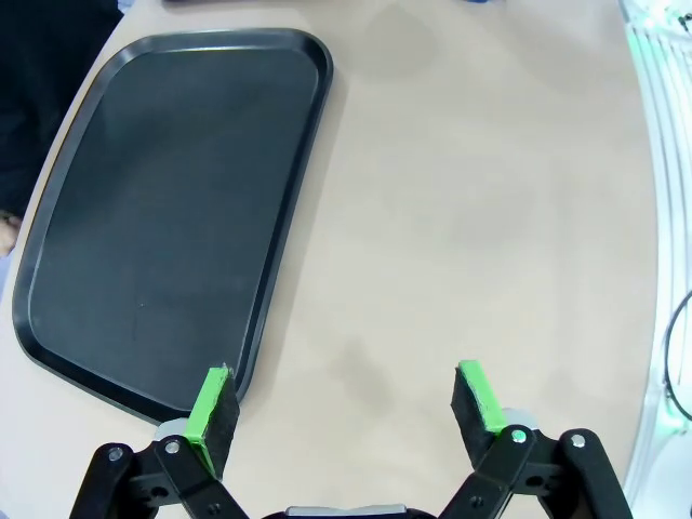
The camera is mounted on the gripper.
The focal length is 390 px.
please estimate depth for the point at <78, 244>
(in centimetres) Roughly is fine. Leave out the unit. 30
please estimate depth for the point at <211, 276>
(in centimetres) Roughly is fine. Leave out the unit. 28
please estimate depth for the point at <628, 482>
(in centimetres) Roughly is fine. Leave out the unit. 22
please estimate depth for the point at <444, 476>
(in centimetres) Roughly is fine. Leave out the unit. 24
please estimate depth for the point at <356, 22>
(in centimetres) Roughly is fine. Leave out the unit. 32
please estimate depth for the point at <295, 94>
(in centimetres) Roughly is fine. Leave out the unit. 31
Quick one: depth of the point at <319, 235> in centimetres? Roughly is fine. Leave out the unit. 28
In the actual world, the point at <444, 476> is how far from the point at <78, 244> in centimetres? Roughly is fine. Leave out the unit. 36
